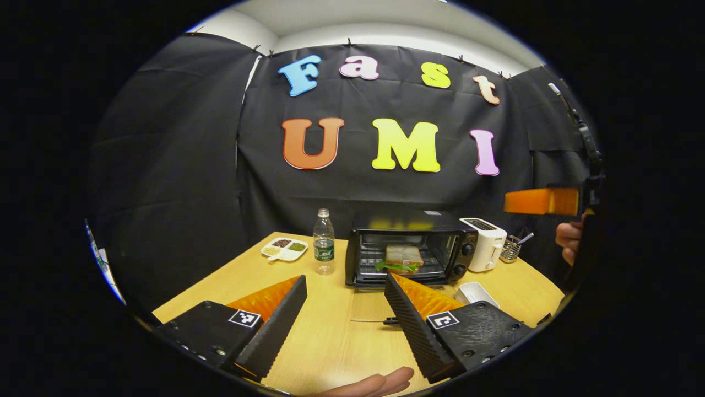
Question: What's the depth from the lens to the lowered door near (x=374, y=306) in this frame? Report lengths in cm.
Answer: 34.5 cm, roughly.

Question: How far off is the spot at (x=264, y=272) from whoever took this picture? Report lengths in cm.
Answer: 44.0 cm, roughly.

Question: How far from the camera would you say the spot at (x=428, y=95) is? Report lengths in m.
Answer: The camera is 0.723 m from the spot at (x=428, y=95).

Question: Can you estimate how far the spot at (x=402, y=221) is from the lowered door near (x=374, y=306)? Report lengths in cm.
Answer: Estimated: 25.4 cm.

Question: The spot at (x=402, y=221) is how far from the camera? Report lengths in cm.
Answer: Estimated at 44.2 cm.

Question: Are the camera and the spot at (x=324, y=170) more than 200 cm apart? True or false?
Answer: false

